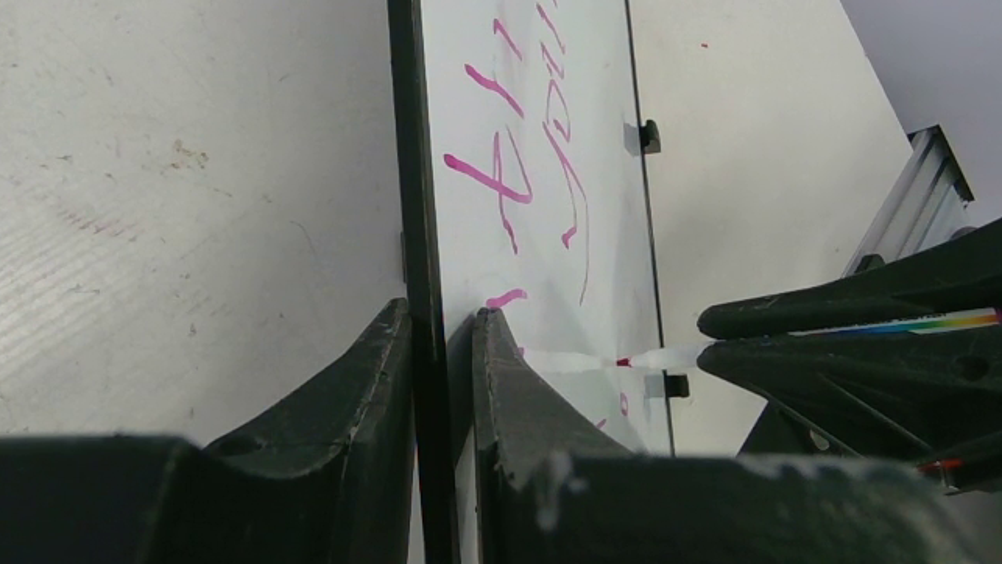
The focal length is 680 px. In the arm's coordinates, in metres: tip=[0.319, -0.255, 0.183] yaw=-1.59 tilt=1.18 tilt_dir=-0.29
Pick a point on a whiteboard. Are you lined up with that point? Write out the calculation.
Whiteboard: at (538, 178)
Spot straight below the gripper: (243, 351)
Offset right in the picture ≈ 0.047 m
Offset up in the picture ≈ 0.048 m
Picture right, in the arm's axes = (cos(yaw), sin(yaw)) = (cos(-1.59), sin(-1.59)) = (-0.019, -1.000)
Picture up, in the arm's axes = (-sin(yaw), cos(yaw)) = (1.000, -0.019)
Move = offset right × picture right + offset up × picture up = 0.047 × (-0.019, -1.000) + 0.048 × (1.000, -0.019) = (0.047, -0.048) m
Goal = tip + move = (0.319, -0.255) + (0.047, -0.048) = (0.366, -0.303) m
Length of the move = √(0.047² + (-0.048)²) = 0.067 m
Lined up (within 0.02 m)? 0.067 ≥ 0.02, so no
